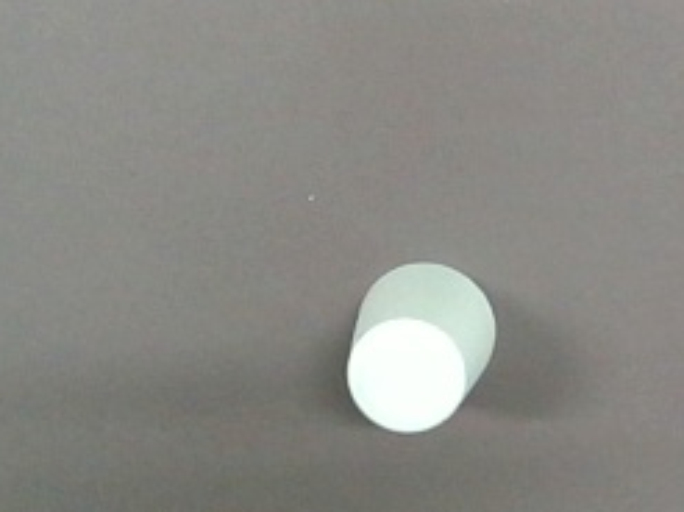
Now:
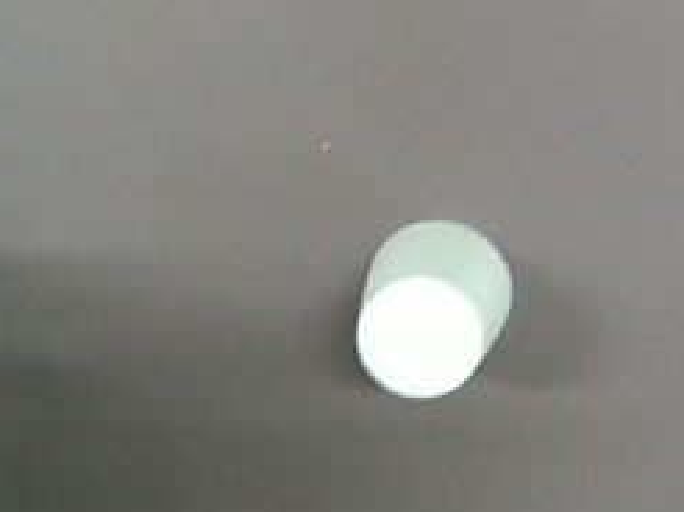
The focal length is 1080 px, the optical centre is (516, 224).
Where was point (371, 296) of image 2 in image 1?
[359, 338]
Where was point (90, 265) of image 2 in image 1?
[94, 322]
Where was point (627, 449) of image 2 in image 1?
[613, 471]
